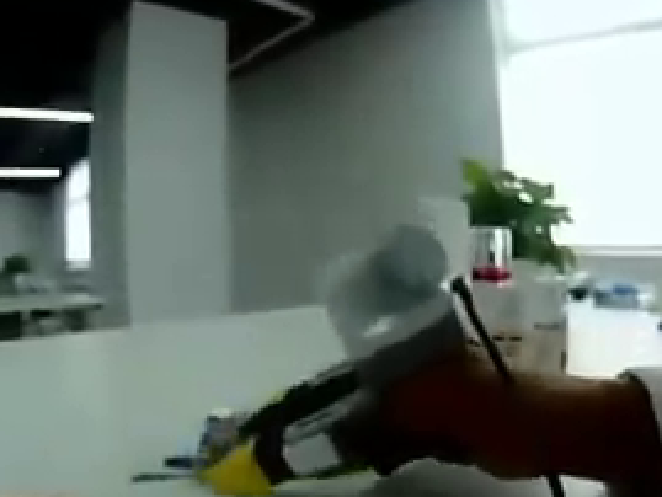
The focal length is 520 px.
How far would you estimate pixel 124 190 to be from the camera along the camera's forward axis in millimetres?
2809

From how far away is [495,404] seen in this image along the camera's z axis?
0.246m

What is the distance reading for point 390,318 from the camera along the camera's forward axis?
27.0 cm

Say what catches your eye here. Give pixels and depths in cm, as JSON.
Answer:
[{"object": "potted plant", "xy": [513, 207], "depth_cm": 116.6}]

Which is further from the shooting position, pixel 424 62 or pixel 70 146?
pixel 70 146

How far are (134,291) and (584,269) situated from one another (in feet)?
7.946

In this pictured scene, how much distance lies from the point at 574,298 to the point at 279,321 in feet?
2.964

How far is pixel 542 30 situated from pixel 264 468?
9.542 feet

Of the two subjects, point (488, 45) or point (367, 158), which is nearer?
point (488, 45)

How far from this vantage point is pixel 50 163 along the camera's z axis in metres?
5.017

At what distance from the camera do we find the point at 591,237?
2427mm

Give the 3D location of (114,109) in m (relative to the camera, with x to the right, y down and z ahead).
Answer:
(-1.311, -0.870, 2.930)

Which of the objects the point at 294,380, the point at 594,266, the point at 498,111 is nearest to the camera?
the point at 294,380

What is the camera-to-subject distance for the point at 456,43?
2.895 metres

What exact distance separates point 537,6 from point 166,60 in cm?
222.0

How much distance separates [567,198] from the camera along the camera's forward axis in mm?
2523

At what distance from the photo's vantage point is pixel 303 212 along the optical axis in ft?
12.236

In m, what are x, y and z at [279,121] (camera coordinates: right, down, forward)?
(-0.391, -0.975, 3.927)
